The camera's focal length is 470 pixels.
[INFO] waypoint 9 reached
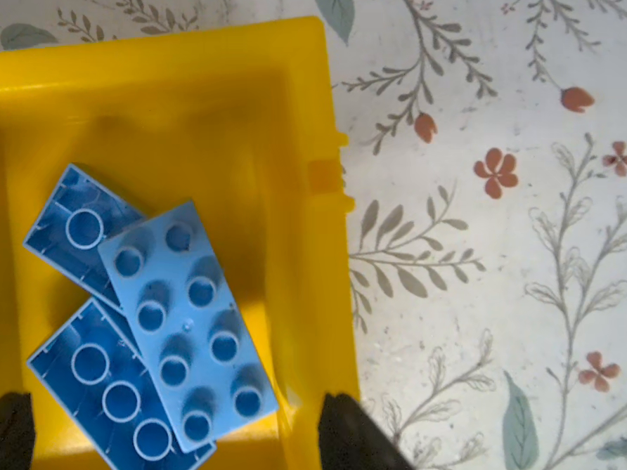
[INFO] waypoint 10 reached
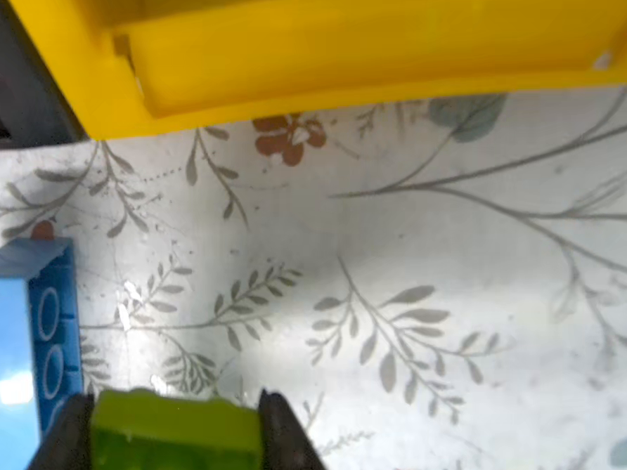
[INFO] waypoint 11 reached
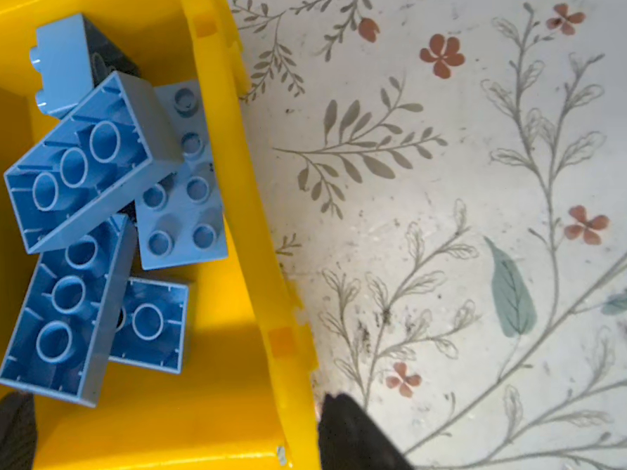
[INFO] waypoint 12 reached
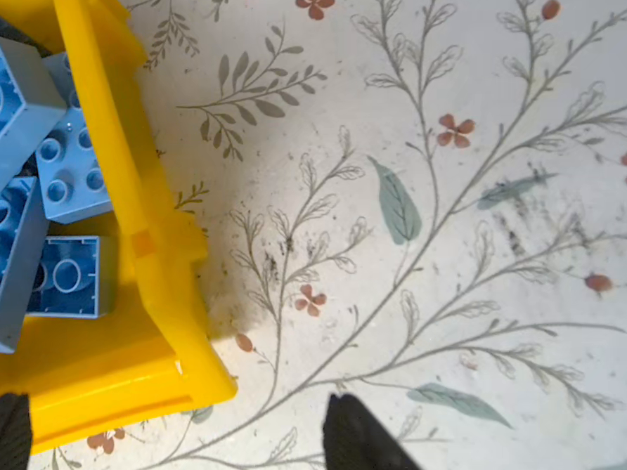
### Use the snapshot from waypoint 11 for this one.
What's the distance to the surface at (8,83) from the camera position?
181 mm

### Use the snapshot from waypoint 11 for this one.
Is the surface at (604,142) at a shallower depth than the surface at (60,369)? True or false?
false

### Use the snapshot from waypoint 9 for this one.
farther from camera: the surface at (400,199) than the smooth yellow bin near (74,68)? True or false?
true

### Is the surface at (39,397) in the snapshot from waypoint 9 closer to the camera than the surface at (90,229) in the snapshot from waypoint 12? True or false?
true

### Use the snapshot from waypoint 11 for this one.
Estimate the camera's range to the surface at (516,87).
215 mm

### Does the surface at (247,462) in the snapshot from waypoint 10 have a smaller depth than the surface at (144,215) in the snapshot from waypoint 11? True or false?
true

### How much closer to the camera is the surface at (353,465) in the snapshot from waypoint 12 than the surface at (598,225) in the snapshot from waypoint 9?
128 mm

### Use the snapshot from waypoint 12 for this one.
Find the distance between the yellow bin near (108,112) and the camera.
138 mm

